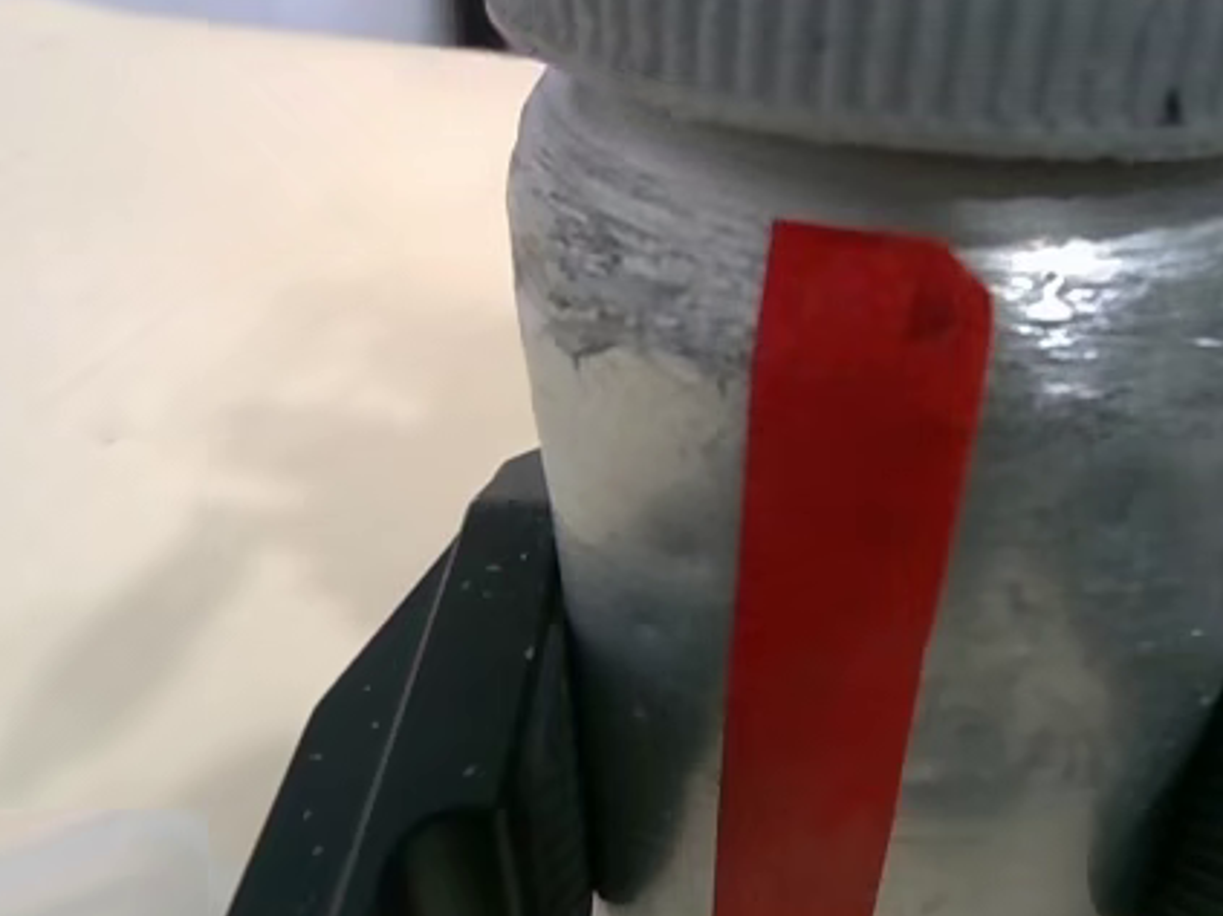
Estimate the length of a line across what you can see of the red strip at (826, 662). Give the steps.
Physical span: about 1.0 cm
Edges: (729, 650), (921, 674)
Apparent span = sqrt((921 - 729)^2 + (674 - 650)^2) = 193 px
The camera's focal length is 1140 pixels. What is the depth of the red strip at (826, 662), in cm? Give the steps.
Distance from the camera = focal length * physical span / apparent span = 1140 * 1.0 / 193 = 5.9 cm
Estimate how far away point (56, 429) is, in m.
0.389
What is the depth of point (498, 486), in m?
0.080
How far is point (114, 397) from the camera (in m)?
0.407
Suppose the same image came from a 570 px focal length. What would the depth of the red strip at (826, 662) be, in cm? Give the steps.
Distance from the camera = focal length * physical span / apparent span = 570 * 1.0 / 193 = 3.0 cm
